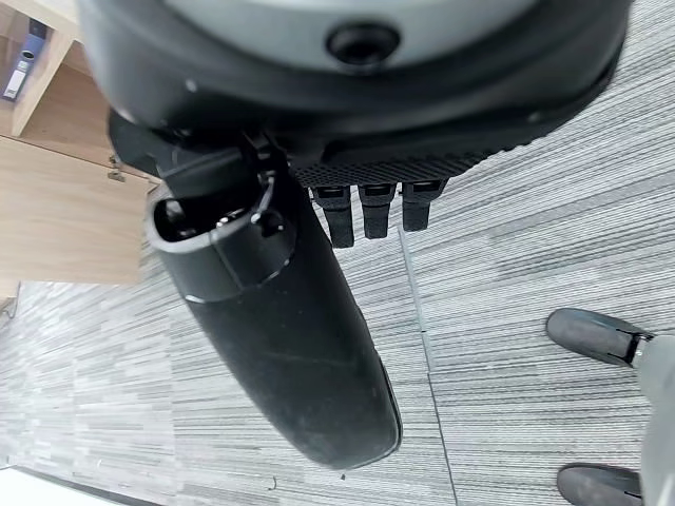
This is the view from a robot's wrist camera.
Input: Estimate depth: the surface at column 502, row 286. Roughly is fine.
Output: 574 millimeters
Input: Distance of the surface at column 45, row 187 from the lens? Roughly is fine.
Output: 1019 millimeters
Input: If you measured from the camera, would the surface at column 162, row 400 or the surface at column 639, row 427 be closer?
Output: the surface at column 639, row 427
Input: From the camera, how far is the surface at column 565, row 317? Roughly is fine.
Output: 508 millimeters
